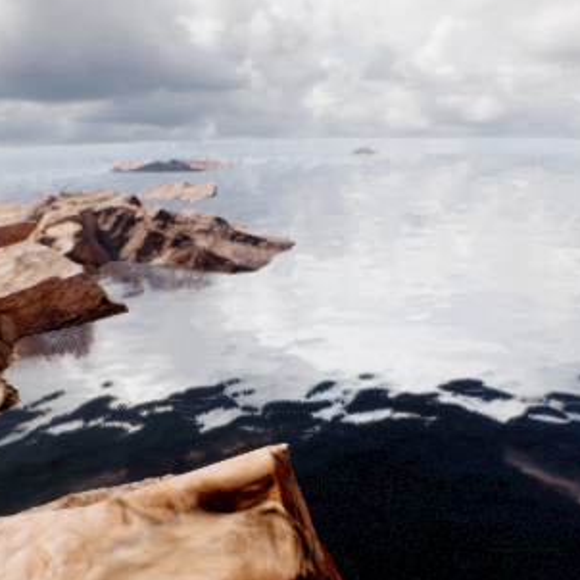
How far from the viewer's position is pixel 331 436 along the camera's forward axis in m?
55.5

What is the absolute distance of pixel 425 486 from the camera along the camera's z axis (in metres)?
48.3

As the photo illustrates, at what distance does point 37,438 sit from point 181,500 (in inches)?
1791

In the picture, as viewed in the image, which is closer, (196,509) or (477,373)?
(196,509)

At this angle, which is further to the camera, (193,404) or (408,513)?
(193,404)

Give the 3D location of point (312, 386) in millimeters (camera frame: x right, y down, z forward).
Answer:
(2150, 10917, 65721)

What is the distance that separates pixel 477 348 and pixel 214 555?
226ft

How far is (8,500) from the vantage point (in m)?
44.6

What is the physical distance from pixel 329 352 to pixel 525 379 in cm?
2191

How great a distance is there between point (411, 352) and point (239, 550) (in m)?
64.7

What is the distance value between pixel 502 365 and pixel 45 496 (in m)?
51.6

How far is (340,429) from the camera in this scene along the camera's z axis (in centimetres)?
5692

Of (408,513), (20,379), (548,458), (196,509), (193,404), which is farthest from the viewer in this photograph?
(20,379)

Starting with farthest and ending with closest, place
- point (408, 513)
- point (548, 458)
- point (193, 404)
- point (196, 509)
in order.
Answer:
point (193, 404) → point (548, 458) → point (408, 513) → point (196, 509)

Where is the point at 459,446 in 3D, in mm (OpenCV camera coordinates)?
(14830, 14277, 54517)

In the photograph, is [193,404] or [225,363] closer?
[193,404]

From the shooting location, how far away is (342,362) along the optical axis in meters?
72.5

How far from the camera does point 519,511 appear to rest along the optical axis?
45.6 m

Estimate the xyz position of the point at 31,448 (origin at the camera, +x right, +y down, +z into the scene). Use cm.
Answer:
(-2331, 1446, 5197)

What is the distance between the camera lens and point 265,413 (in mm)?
59546

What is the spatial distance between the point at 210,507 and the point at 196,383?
52.7 metres

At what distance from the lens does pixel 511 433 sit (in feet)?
187

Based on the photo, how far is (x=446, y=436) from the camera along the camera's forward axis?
56122mm
